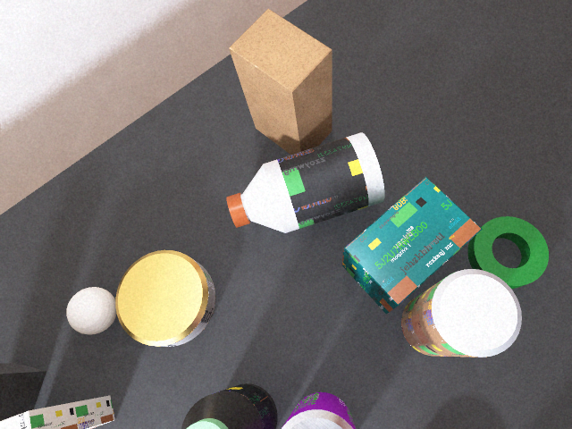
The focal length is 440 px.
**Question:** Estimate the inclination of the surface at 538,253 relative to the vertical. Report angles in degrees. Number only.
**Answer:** 90

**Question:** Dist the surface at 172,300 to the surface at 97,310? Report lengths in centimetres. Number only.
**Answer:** 6.7

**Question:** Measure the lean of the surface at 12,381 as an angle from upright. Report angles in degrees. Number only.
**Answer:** 0

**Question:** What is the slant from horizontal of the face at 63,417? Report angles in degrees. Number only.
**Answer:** 90

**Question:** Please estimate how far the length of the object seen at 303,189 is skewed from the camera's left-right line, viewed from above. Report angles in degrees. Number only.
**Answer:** 17

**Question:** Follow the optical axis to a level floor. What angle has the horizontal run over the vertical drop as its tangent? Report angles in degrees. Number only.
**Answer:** 18

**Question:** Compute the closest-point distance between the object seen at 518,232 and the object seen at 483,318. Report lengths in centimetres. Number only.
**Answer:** 3.6

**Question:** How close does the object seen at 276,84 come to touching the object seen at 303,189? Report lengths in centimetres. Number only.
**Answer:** 0.6

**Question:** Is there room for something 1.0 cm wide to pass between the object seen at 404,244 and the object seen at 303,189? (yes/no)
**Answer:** Yes.

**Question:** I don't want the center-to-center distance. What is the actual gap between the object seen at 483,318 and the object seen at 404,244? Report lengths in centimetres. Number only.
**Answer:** 0.6

